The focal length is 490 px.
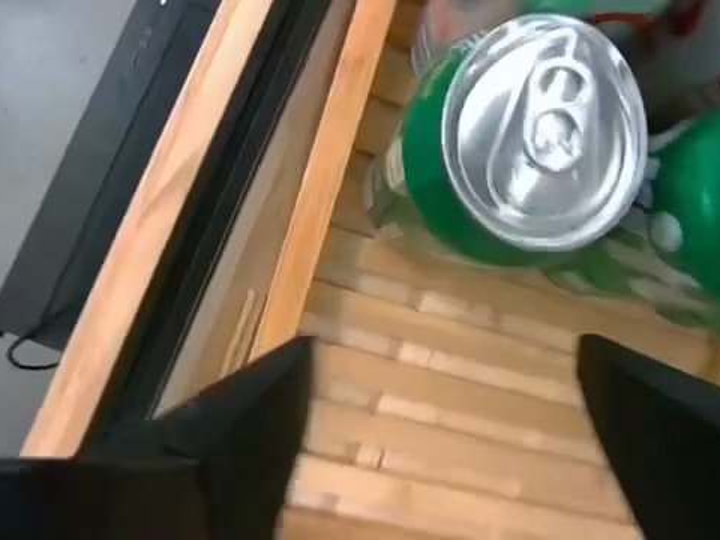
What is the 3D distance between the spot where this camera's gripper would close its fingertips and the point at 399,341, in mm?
125

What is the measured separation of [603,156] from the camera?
0.361 ft

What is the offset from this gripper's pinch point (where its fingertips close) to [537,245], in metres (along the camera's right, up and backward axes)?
(0.021, 0.026, -0.003)

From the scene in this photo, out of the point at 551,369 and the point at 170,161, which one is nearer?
the point at 170,161

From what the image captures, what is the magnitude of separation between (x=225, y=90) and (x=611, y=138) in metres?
0.16

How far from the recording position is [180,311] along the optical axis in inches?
8.43

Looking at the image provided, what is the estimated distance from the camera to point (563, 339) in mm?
239

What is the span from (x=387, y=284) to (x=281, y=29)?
0.402 feet

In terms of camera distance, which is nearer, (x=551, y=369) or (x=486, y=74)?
(x=486, y=74)

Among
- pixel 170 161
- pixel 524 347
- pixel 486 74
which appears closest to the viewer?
pixel 486 74

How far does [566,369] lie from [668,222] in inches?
5.22

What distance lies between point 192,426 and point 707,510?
0.07 metres

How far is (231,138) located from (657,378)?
18.9cm

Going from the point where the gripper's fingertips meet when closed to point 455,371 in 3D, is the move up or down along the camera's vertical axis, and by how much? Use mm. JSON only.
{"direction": "down", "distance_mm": 30}

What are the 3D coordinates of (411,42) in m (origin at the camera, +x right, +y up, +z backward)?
(0.025, 0.107, -0.227)

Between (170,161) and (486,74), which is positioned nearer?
(486,74)

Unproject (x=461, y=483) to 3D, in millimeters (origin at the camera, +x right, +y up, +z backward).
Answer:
(50, -106, -234)

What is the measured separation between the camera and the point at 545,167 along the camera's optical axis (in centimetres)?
10.8

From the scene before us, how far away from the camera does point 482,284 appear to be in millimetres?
235

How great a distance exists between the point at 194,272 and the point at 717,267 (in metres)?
0.19

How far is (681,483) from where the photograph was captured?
68mm

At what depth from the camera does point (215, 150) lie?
0.695 feet

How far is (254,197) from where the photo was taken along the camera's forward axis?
21.9 centimetres

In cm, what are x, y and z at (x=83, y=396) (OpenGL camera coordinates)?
(-11.0, -5.1, -20.5)

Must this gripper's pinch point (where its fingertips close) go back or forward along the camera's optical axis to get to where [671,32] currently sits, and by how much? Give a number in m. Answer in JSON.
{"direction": "forward", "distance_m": 0.029}

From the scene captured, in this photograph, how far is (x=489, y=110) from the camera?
108mm

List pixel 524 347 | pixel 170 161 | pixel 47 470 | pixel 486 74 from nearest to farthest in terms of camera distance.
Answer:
pixel 47 470, pixel 486 74, pixel 170 161, pixel 524 347
